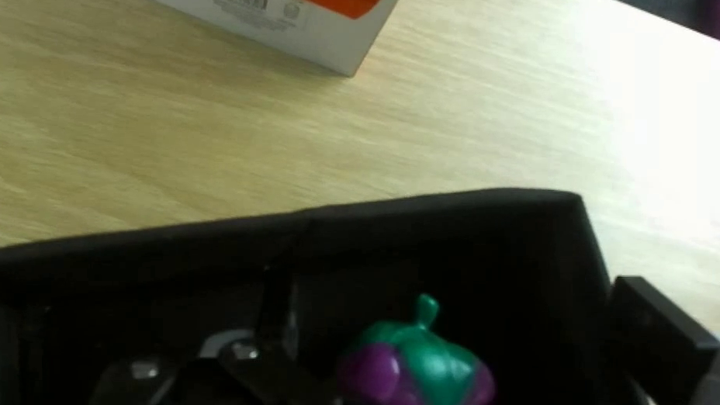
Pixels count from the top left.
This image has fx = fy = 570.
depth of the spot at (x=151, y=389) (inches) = 3.9
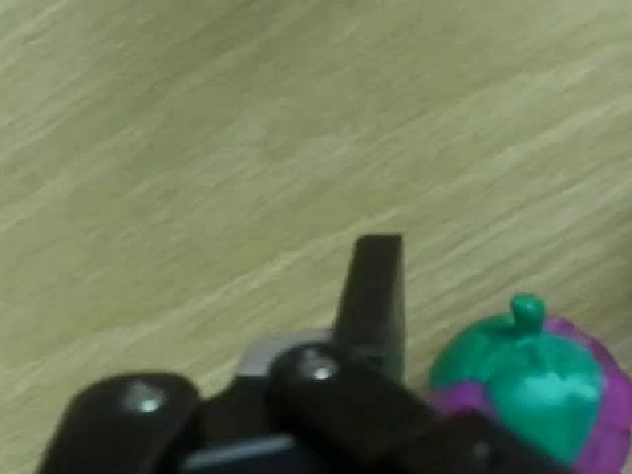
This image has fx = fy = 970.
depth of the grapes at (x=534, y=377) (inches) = 7.8
